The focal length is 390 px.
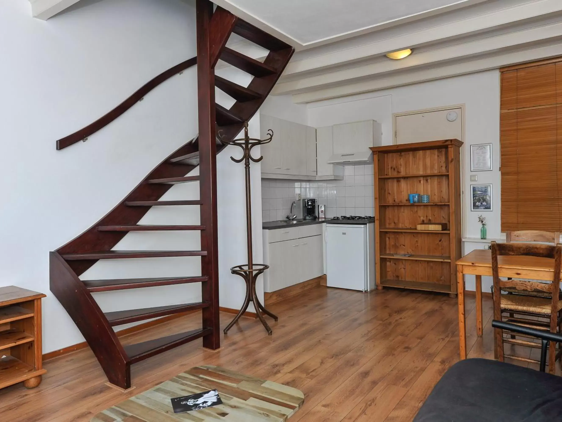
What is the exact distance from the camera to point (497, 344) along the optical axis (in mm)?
2821

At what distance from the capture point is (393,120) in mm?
5574

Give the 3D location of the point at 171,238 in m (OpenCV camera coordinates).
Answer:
(-1.15, 0.29, 4.15)

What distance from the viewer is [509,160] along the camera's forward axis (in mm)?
4748

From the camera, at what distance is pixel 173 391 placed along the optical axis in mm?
2569

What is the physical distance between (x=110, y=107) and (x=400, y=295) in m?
3.94

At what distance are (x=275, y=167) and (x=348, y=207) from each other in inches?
59.0

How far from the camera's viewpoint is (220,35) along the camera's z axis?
3.22 meters

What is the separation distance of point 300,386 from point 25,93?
3006mm

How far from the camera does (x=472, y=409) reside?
141cm

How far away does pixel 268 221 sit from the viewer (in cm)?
555

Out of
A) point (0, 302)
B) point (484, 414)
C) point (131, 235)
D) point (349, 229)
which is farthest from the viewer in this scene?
point (349, 229)

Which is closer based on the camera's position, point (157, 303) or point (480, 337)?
point (480, 337)

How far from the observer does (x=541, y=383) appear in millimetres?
1573

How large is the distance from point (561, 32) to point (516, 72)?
987 millimetres

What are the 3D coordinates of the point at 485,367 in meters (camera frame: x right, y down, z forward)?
(0.91, 0.70, 1.75)

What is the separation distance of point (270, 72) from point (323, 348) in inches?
102

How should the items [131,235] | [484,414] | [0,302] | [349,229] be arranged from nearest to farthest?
[484,414]
[0,302]
[131,235]
[349,229]

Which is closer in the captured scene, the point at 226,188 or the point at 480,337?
the point at 480,337

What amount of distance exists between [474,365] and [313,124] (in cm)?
508

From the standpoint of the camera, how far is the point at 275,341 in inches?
136

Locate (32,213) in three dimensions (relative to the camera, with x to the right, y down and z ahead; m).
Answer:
(-1.96, 0.02, 3.13)
